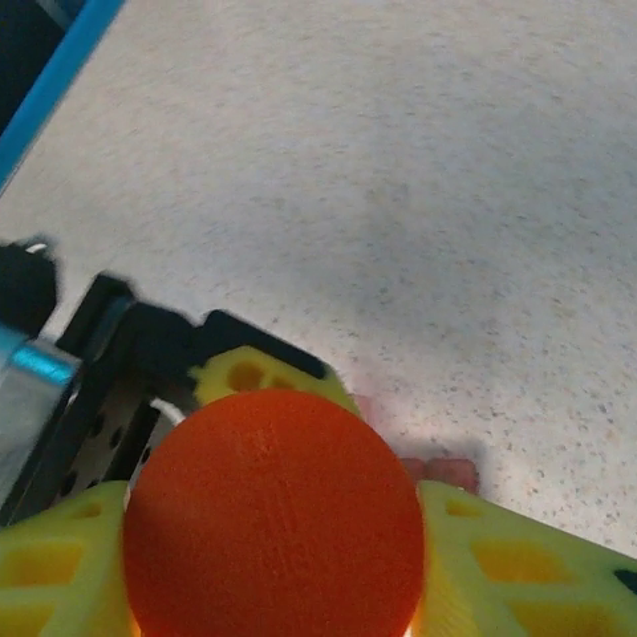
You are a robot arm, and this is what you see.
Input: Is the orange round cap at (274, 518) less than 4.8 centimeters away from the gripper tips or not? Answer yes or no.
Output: Yes
